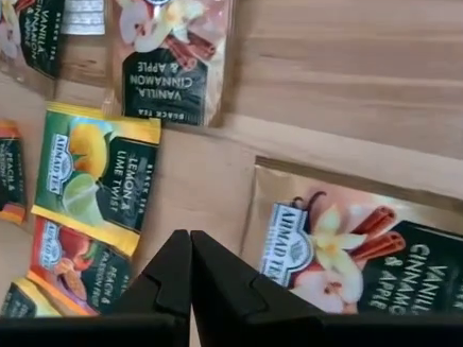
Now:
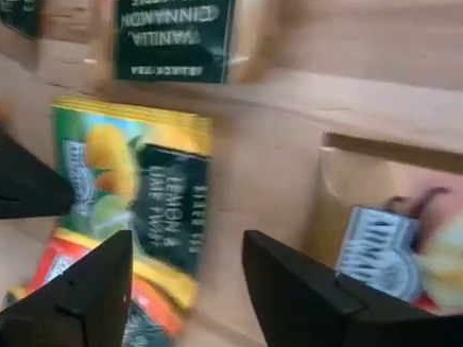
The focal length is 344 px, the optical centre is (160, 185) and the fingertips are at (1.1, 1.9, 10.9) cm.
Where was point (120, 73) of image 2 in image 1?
[127, 112]
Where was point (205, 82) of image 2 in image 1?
[189, 124]
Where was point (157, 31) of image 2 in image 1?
[157, 89]
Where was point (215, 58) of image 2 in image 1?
[194, 110]
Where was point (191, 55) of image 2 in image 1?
[179, 107]
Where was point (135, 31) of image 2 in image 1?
[141, 87]
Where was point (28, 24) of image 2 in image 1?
[50, 68]
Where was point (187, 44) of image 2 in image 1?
[177, 99]
